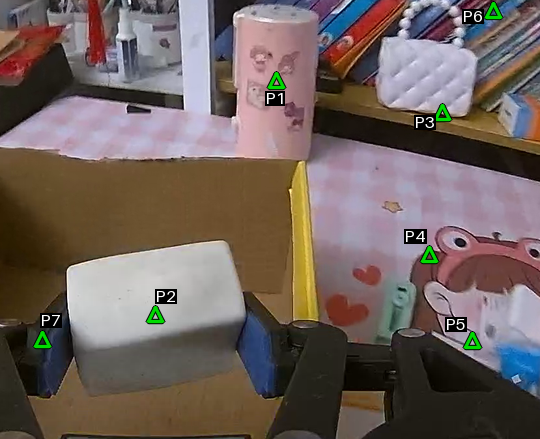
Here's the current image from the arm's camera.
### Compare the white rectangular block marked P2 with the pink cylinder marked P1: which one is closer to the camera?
The white rectangular block

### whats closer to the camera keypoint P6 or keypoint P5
Keypoint P5

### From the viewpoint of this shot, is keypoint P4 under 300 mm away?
Nope

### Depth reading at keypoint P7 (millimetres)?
94 mm

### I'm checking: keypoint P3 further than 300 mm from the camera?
Yep

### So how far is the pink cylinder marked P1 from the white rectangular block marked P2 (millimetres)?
396 mm

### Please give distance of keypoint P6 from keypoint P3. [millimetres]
158 mm

